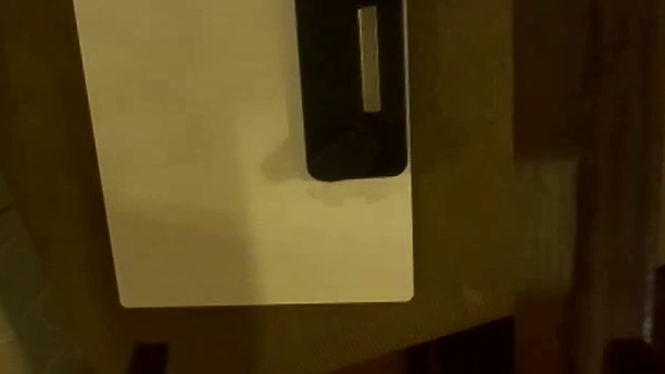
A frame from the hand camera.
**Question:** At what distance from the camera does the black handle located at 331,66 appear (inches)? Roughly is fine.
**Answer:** Roughly 18 in.

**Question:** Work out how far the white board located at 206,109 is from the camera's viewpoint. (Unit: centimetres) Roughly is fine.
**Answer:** Roughly 49 cm.

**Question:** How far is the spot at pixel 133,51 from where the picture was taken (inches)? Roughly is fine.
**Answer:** Roughly 19 in.

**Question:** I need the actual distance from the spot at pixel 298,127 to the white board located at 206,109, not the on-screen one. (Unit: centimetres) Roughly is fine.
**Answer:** Roughly 6 cm.

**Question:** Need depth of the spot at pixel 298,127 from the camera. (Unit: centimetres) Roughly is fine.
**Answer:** Roughly 49 cm.

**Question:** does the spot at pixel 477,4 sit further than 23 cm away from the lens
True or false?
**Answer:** True.

